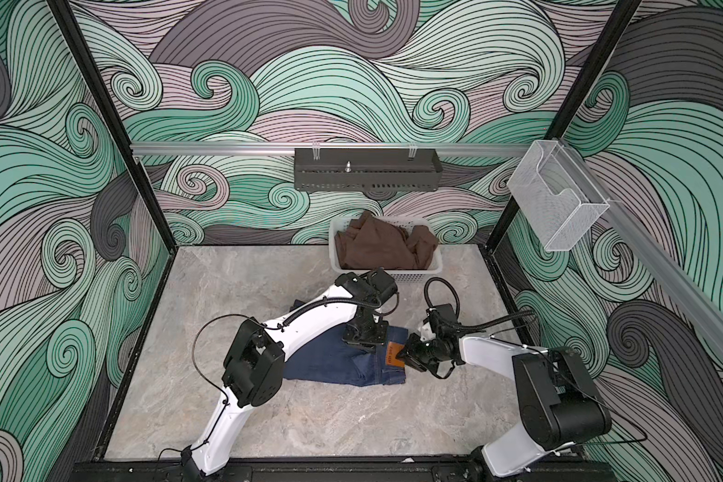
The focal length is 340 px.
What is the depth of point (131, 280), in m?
1.027
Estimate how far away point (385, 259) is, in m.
1.120
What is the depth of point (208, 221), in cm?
120.8
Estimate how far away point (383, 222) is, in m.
1.205
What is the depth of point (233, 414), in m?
0.573
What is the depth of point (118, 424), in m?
0.842
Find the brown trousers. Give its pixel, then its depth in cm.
(369, 241), 113.5 cm
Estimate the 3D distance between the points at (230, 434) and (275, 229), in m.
0.791
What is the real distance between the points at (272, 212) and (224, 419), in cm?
76.2
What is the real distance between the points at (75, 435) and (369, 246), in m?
0.943
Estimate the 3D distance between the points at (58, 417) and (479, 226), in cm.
136.4
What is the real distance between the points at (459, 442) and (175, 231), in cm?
112.3
